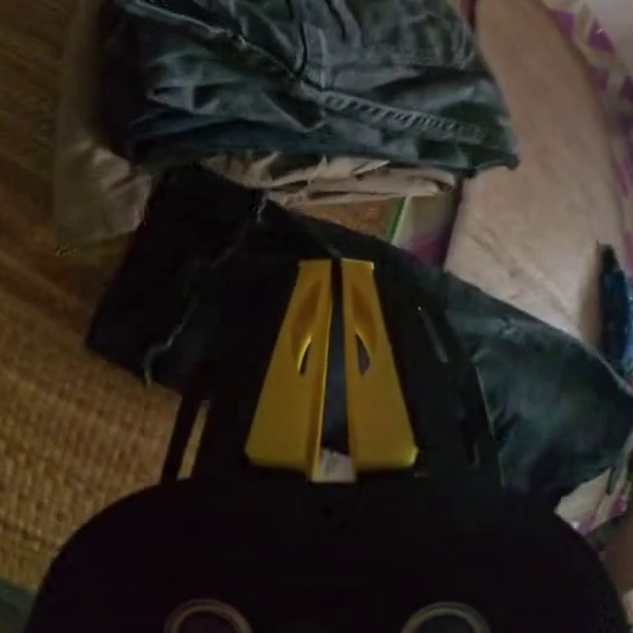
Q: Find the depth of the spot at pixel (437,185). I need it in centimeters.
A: Somewhere near 39.1 centimeters.
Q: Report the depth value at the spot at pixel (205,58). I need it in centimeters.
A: I'd say 16.8 centimeters.
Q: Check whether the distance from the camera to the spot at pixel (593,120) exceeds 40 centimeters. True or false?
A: true
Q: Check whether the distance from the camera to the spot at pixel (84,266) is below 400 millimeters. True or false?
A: true
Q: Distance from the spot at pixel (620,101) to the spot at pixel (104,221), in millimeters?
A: roughly 2489 millimeters
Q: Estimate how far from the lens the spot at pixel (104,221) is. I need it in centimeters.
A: About 20.7 centimeters from the camera.
